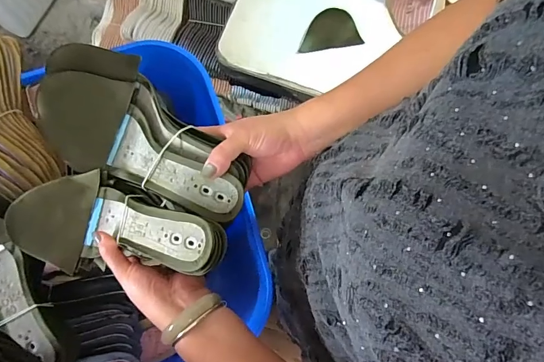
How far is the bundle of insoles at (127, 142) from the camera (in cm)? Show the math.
Opposite edges: (37, 88), (250, 166)
True span ≈ 24.6 cm
Span in the image = √((250 − 37)² + (166 − 88)²) = 227 px
Focal length ≈ 360 px
Depth = focal length × true span ÷ span in the image = 360 × 24.6 ÷ 227 = 39.0 cm
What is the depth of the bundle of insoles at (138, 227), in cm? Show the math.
Opposite edges: (23, 193), (202, 275)
True span ≈ 21.0 cm
Span in the image = √((202 − 23)² + (275 − 193)²) = 197 px
Depth = focal length × true span ÷ span in the image = 360 × 21.0 ÷ 197 = 38.4 cm
